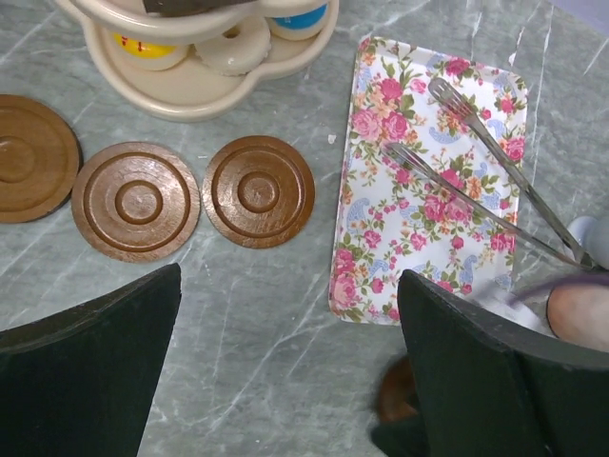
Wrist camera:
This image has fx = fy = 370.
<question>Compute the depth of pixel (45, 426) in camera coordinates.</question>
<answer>7.3 centimeters</answer>
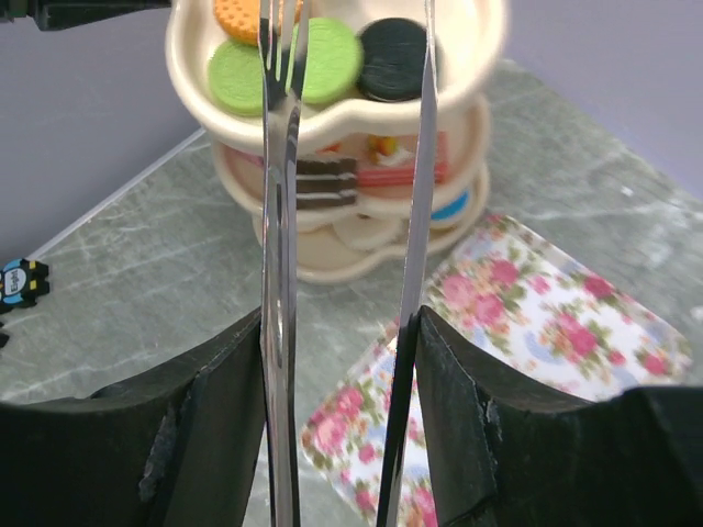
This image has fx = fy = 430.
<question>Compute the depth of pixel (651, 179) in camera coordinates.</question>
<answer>43.3 centimeters</answer>
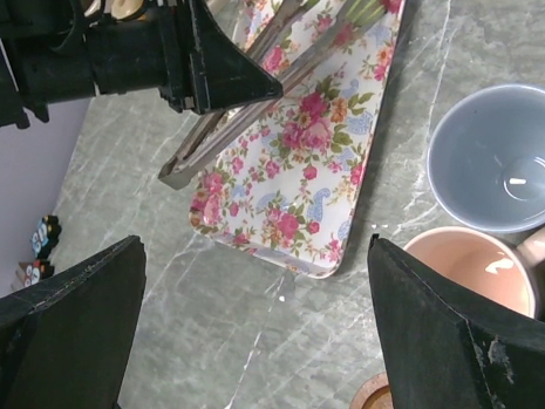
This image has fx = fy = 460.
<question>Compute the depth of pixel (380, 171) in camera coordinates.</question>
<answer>41.1 centimeters</answer>
